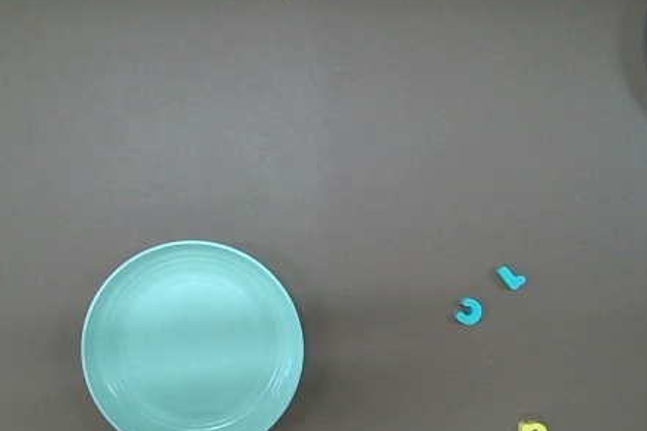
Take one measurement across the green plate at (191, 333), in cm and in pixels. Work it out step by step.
Actual span ≈ 19.7 cm
Edges: (82, 349), (302, 349)
Span in the image = 302 − 82 = 220 px
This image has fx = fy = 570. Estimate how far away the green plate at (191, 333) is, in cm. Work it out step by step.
Distance from the camera = focal length × actual span / span in the image = 570 × 19.7 / 220 = 51.0 cm
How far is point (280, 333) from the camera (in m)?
0.52
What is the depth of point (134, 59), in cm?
51.9
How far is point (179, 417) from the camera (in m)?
0.53
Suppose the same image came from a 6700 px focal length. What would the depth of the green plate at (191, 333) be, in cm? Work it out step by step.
Distance from the camera = focal length × actual span / span in the image = 6700 × 19.7 / 220 = 600.0 cm
